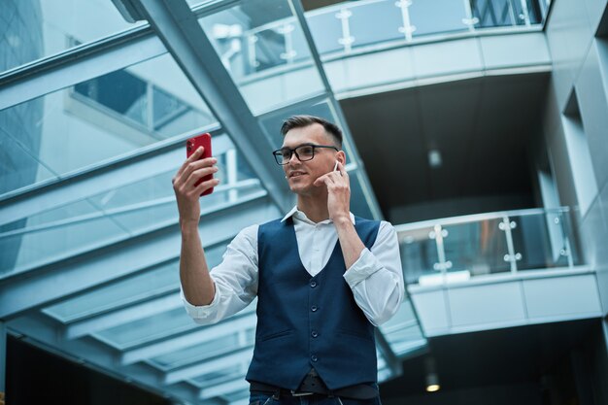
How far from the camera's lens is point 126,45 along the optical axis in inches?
185

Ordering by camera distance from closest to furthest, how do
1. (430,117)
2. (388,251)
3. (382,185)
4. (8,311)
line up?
(388,251) < (8,311) < (430,117) < (382,185)

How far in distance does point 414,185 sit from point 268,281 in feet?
48.6

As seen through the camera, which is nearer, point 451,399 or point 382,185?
point 451,399

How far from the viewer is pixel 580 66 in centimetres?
1032

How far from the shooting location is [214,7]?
4.70 metres

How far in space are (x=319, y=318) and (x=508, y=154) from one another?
1391cm

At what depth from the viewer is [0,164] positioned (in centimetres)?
485

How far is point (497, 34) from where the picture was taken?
12.8 meters

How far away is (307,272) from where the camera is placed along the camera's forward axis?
2008mm

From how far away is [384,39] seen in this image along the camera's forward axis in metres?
12.8

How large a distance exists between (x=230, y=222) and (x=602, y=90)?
480 cm

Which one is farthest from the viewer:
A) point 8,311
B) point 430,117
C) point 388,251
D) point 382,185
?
point 382,185

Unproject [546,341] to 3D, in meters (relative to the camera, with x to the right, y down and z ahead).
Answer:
(3.61, 2.07, 12.41)

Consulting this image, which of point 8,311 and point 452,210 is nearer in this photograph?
point 8,311

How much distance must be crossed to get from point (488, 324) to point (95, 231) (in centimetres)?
701

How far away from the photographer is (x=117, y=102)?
16.8 feet

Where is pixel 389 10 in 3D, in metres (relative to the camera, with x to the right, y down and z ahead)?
(1.31, -2.92, 12.64)

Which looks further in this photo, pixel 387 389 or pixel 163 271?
pixel 387 389

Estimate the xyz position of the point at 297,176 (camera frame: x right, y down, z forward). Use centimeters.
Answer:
(-2, -7, 209)

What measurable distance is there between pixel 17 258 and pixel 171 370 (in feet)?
8.74

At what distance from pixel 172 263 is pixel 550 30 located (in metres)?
8.09

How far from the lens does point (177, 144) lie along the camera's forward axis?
5637 millimetres
